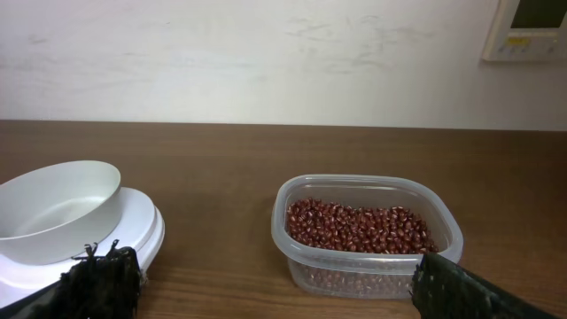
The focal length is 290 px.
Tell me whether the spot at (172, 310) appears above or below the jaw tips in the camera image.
below

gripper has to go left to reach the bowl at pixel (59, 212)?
yes

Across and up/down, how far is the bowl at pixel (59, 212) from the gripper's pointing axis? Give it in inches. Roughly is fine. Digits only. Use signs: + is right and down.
(-10, 4)

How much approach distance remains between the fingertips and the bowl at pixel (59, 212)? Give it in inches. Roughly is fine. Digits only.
7

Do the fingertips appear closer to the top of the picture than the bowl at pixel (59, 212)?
no

